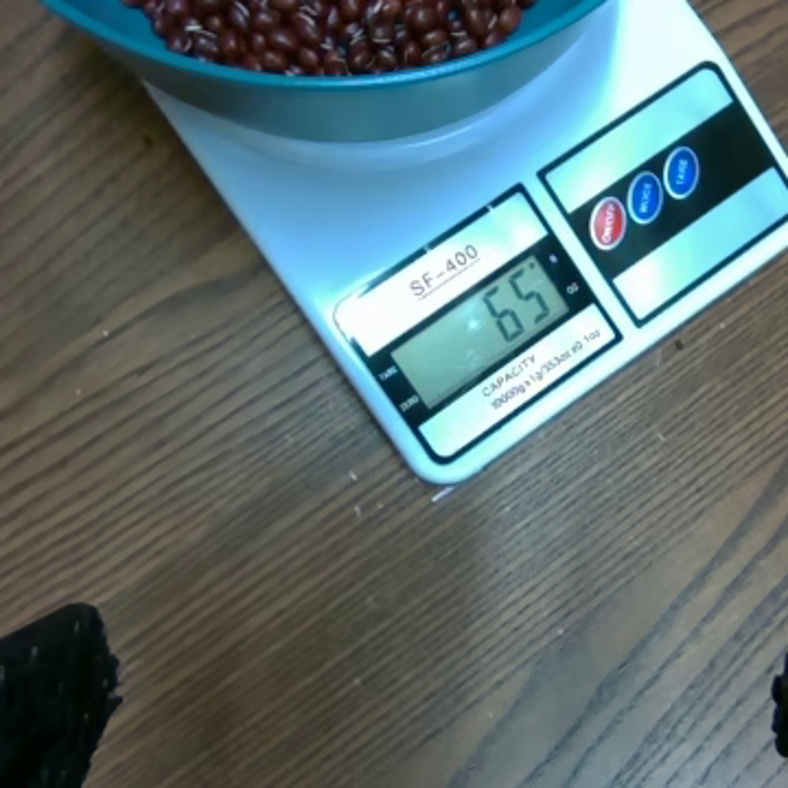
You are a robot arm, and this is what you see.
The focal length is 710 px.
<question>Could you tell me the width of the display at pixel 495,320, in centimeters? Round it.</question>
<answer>about 2 cm</answer>
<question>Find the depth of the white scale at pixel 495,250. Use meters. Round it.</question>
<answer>about 0.21 m</answer>
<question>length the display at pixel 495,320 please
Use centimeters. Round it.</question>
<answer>about 5 cm</answer>
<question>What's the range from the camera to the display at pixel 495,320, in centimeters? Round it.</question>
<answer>about 21 cm</answer>
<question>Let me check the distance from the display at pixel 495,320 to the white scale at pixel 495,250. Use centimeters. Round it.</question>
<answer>about 2 cm</answer>
